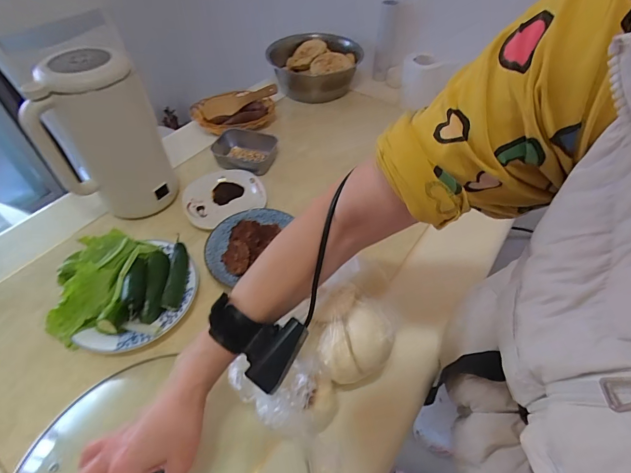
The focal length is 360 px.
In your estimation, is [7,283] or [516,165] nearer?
[516,165]

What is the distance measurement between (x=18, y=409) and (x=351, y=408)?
44.5 centimetres

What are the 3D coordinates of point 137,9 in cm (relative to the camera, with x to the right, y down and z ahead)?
(-60.6, -77.3, 121.7)

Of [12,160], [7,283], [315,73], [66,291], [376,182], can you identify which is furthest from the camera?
[12,160]

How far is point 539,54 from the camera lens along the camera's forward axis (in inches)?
7.85

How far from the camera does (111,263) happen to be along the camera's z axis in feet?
1.81

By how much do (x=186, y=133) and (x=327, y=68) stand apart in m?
0.41

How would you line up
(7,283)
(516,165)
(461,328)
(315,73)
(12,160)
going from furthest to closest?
(12,160)
(315,73)
(7,283)
(461,328)
(516,165)

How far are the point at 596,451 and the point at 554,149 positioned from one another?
0.17 metres

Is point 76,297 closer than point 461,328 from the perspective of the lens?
No

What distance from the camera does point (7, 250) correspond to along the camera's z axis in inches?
25.19

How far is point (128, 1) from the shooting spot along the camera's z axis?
46.64 inches

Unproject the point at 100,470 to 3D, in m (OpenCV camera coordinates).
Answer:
(-0.196, 0.214, 0.327)

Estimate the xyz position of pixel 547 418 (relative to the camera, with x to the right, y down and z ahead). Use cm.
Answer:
(13.6, 10.6, 20.8)

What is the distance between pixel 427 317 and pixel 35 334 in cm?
63.4

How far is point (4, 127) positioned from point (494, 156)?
5.637ft

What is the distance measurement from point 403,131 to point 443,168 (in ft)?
0.14

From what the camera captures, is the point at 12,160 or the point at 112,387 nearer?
the point at 112,387

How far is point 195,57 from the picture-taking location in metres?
1.46

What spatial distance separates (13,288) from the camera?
0.58 m

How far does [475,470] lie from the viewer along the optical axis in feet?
1.27

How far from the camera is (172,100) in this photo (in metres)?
1.58

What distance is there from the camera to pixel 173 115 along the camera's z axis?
163.7 cm
